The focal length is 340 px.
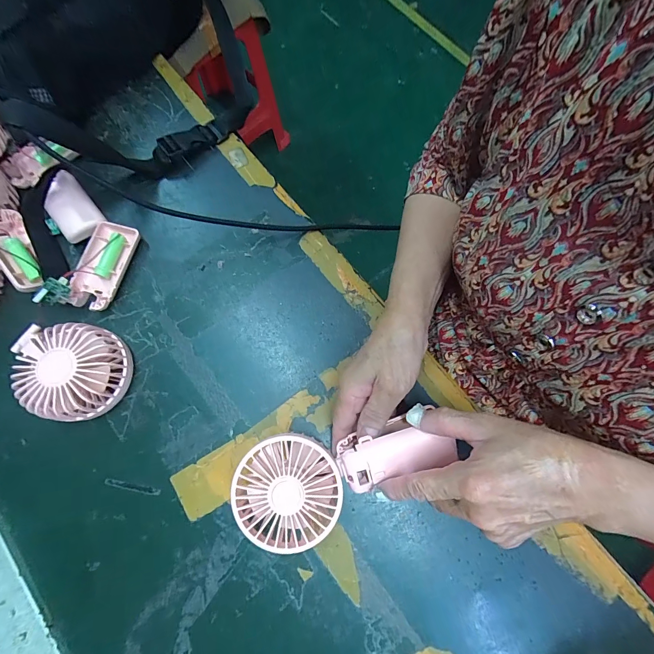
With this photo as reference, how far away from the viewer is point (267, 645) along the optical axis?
0.893ft

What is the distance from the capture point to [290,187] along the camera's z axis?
4.961ft

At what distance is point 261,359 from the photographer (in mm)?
338

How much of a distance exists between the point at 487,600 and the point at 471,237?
0.307 m

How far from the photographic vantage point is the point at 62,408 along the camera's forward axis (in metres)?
0.283

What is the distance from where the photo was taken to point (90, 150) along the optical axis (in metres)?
0.337

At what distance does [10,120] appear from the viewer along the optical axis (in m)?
0.287

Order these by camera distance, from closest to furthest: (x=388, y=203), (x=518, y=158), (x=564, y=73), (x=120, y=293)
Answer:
(x=564, y=73) < (x=518, y=158) < (x=120, y=293) < (x=388, y=203)

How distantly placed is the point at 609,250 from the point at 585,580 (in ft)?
0.944

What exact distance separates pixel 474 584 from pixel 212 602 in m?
0.223

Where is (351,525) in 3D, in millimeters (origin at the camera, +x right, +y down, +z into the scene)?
(22, 177, 299)

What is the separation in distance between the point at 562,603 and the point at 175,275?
474 mm

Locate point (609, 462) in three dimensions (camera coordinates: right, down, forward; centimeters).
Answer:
(17.4, 8.3, 20.6)

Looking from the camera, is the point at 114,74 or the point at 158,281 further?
the point at 114,74

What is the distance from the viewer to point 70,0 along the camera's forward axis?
377 millimetres

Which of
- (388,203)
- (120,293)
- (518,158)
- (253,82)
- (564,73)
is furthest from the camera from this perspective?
(388,203)

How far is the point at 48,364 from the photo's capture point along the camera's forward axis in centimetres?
28.4

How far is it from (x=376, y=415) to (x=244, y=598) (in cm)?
19.1

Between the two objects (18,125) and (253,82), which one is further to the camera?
(253,82)

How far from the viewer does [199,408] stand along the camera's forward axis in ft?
1.060

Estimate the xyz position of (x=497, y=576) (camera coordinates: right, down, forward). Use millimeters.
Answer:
(149, 217, 292)

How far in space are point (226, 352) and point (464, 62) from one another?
78.19 inches

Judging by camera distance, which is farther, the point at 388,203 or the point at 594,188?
the point at 388,203
